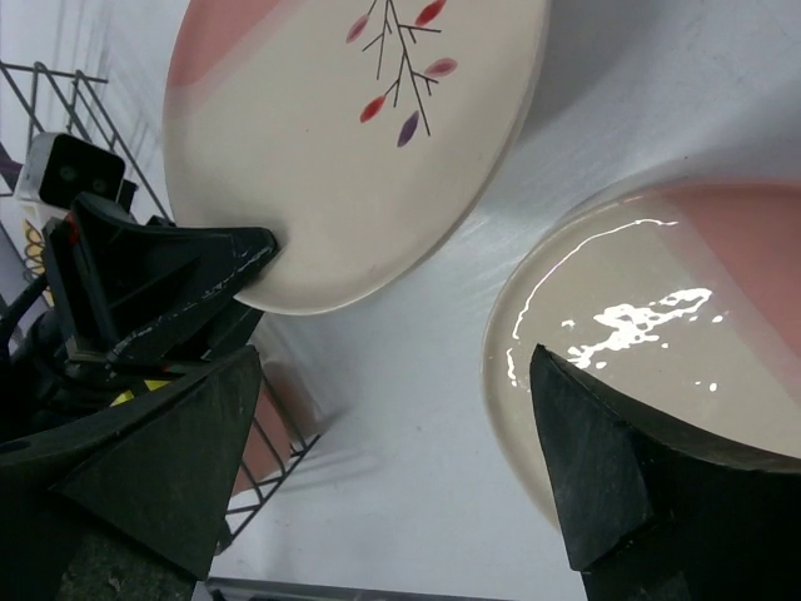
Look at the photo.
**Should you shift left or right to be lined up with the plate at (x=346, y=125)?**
Left

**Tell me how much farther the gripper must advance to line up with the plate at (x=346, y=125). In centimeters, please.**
11.6 cm

